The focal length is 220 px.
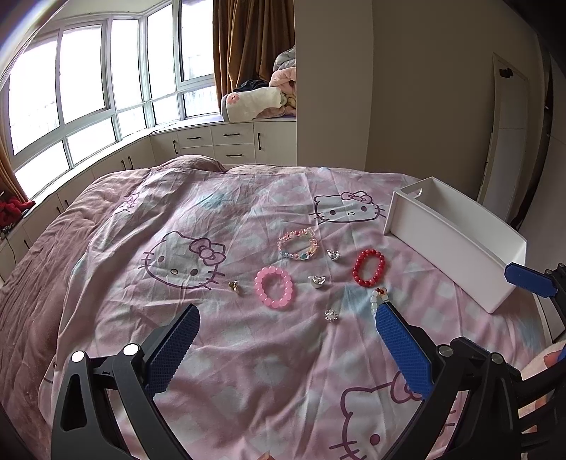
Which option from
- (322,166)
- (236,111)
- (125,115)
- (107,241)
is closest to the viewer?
(107,241)

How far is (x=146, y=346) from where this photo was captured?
7.0 centimetres

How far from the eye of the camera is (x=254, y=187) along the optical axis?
0.576m

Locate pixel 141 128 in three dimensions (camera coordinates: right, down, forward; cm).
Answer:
(-180.3, -144.7, 199.5)

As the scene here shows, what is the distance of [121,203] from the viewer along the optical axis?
46.9 centimetres

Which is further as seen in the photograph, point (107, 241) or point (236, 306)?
point (107, 241)

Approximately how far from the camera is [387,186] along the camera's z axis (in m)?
0.555

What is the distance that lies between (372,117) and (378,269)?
0.979m

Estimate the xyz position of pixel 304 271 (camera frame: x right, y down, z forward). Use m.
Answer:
(0.032, 0.047, 0.362)

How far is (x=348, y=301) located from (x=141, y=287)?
1.117ft

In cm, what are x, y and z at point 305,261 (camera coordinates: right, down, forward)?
(3.6, 3.1, 37.9)

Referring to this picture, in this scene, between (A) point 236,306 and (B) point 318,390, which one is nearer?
(B) point 318,390

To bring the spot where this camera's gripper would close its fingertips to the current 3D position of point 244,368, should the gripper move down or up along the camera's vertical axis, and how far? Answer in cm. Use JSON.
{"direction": "down", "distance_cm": 11.8}

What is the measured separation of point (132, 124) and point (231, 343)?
2853 millimetres

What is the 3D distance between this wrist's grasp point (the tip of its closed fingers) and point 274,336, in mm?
165

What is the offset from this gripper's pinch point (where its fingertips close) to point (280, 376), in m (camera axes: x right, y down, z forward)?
(-0.006, 0.126, 0.098)

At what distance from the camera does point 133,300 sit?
28.2 cm

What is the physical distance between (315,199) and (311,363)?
37.2 centimetres

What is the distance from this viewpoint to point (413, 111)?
2.830 feet

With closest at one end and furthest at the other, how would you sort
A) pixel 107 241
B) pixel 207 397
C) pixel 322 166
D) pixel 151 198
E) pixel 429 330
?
pixel 207 397 < pixel 429 330 < pixel 107 241 < pixel 151 198 < pixel 322 166

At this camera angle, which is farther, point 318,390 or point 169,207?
point 169,207

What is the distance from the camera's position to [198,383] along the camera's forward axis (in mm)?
212

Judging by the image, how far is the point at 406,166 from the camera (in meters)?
1.088

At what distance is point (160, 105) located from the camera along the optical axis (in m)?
1.928

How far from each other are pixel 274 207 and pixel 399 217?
276 mm

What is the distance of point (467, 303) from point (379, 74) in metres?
1.107

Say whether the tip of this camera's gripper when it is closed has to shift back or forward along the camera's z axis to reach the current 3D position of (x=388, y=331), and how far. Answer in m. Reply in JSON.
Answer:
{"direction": "back", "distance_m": 0.033}
